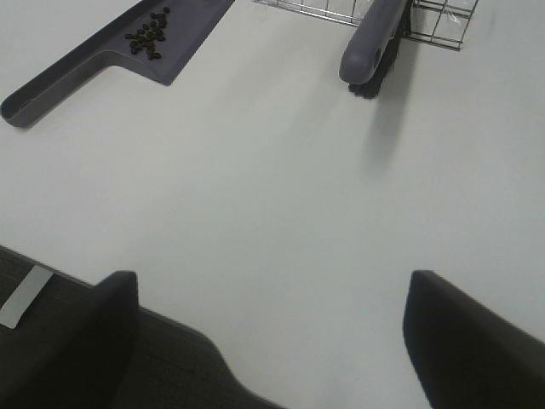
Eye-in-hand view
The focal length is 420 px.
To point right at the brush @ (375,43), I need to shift 9.1 cm right and 5.8 cm up.
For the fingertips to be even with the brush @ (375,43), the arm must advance 27.2 cm.
